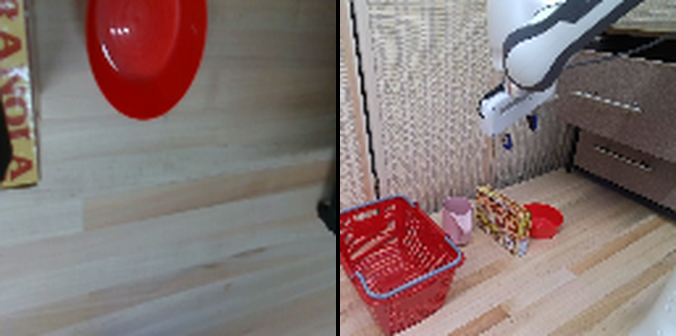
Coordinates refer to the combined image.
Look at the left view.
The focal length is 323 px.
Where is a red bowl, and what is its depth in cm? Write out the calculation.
Position in the image: (145, 53)
Edges: (90, 60), (200, 60)
Span in the image = 200 - 90 = 110 px
Physical span ≈ 11.3 cm
Depth = focal length × physical span / span in the image = 323 × 11.3 / 110 = 33.2 cm
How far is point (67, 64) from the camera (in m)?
0.323
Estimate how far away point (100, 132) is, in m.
0.357
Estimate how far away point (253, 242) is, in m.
0.501
